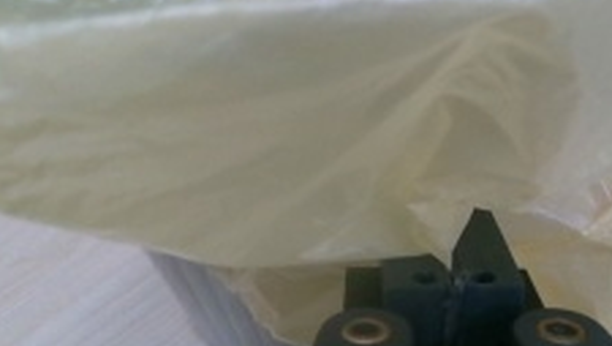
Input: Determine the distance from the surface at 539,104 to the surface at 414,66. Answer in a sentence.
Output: The distance separating the surface at 539,104 and the surface at 414,66 is roughly 2.8 cm.
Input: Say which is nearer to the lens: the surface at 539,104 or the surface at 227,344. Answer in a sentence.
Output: Between the surface at 539,104 and the surface at 227,344, the one more in the foreground is the surface at 539,104.
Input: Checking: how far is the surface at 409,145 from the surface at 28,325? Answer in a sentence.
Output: In the real scene, the surface at 409,145 and the surface at 28,325 are separated by 27.8 cm, point to point.
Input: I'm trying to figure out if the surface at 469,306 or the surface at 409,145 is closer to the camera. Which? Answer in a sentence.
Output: Depth-wise, of the surface at 469,306 and the surface at 409,145, the nearer is the surface at 469,306.
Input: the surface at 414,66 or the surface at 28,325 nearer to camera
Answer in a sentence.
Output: Weighing the surface at 414,66 against the surface at 28,325 for camera distance, the nearer is the surface at 414,66.
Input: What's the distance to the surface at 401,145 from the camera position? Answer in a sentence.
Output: The estimated depth of the surface at 401,145 from the camera is 10.5 cm.
